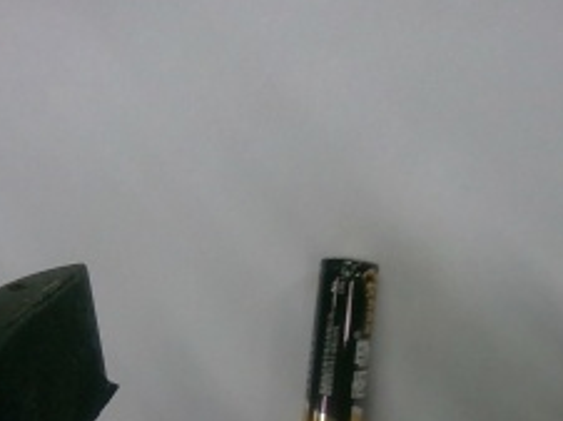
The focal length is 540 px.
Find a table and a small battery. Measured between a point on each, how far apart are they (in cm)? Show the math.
Table: at (496, 130), depth ≈ 13.0 cm
Small battery: at (340, 362), depth ≈ 12.5 cm
Gap in the image plane ≈ 6.7 cm
Depth gap = 13.0 - 12.5 = 0.5 cm
Distance = √(gap in the image plane² + depth gap²) = √(6.7² + 0.5²) = 6.7 cm
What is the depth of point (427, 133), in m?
0.13
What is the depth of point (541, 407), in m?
0.13
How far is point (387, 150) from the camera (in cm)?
13.6
